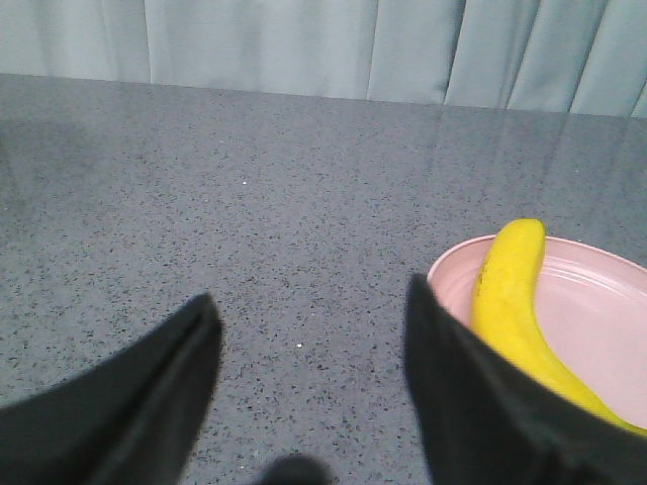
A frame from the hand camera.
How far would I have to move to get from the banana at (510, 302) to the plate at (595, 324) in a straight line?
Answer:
Close to 10 cm.
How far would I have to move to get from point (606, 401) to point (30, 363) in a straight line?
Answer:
Close to 36 cm.
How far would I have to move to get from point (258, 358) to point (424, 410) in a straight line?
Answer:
Close to 23 cm.
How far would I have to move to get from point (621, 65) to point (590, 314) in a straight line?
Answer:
Close to 49 cm.
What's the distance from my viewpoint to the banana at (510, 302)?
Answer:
Depth: 32 cm.
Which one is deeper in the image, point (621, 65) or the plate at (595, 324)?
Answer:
Probably point (621, 65).
